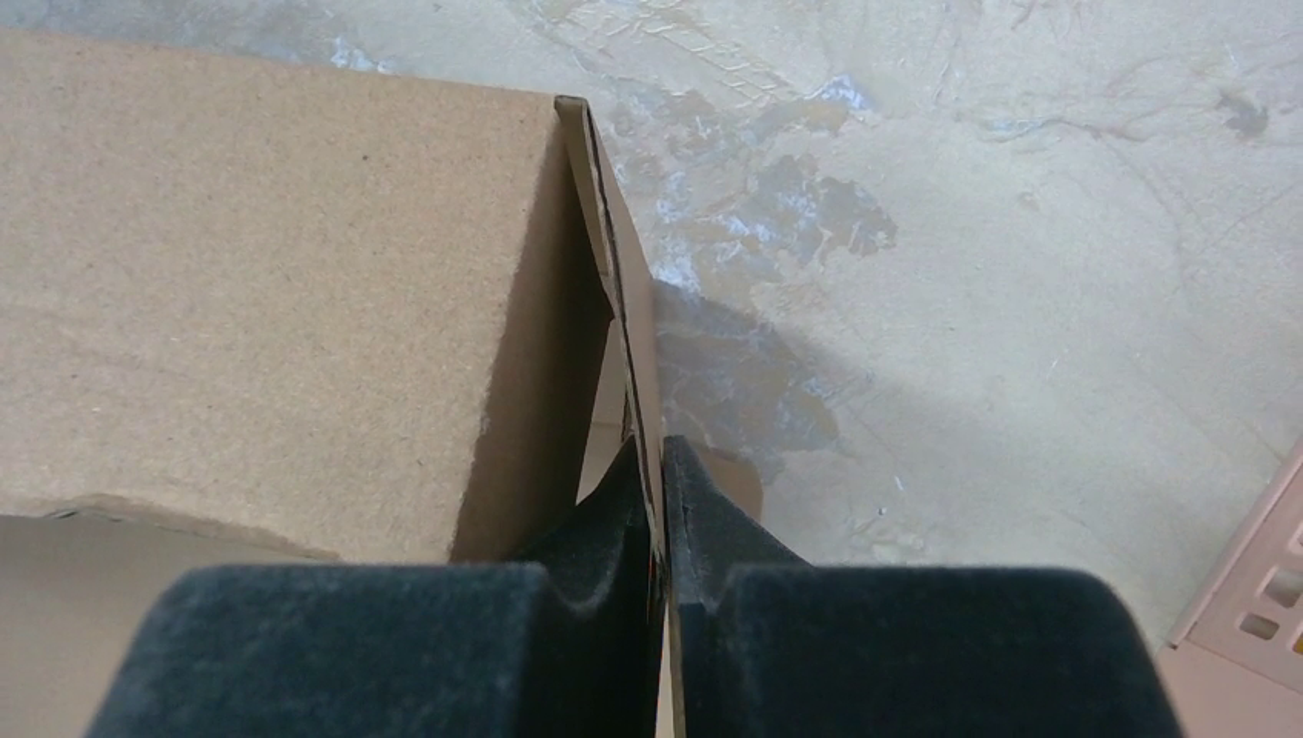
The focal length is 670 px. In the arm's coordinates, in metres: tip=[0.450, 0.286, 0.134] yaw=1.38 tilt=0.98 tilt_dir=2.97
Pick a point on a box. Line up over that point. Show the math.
Box: at (323, 268)
Going straight down, the gripper lands at: (672, 442)
Error right in the image: about -0.040 m
Error up in the image: about 0.025 m
Image right, in the arm's axes = (cos(yaw), sin(yaw)) = (cos(1.38), sin(1.38)) = (0.190, 0.982)
Image up, in the arm's axes = (-sin(yaw), cos(yaw)) = (-0.982, 0.190)
Move = error right * image right + error up * image up = -0.040 * (0.190, 0.982) + 0.025 * (-0.982, 0.190) = (-0.032, -0.035) m
Goal = tip + move = (0.450, 0.286) + (-0.032, -0.035) = (0.418, 0.251) m
Distance to move = sqrt((-0.032)^2 + (-0.035)^2) = 0.047 m
Lined up before the move (within 0.02 m)? 0.047 >= 0.02, so no
